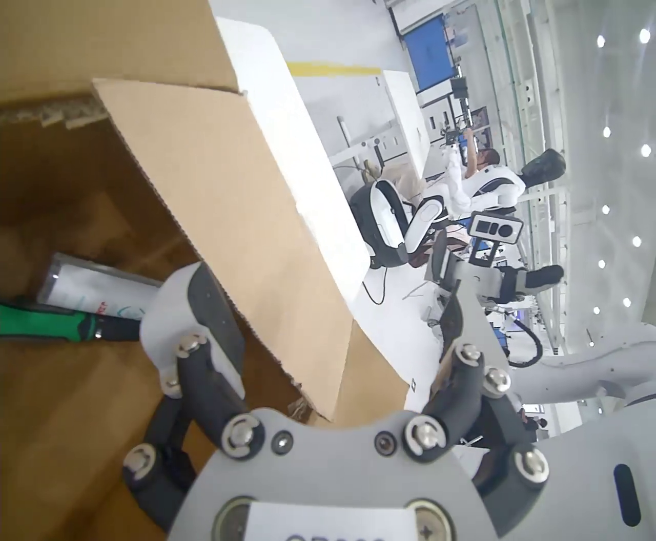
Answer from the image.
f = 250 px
Query: How far into the scene is the white tube located at (87, 286), counting from the camera (centimetres)?
Result: 17.5
Query: How far back from the lens is point (417, 372) (centimetres)?
Result: 259.0
Query: depth from camera for point (340, 242)
(Unit: centimetres)
Result: 60.3
Query: Point (345, 184): less than 450cm from camera?
Result: yes
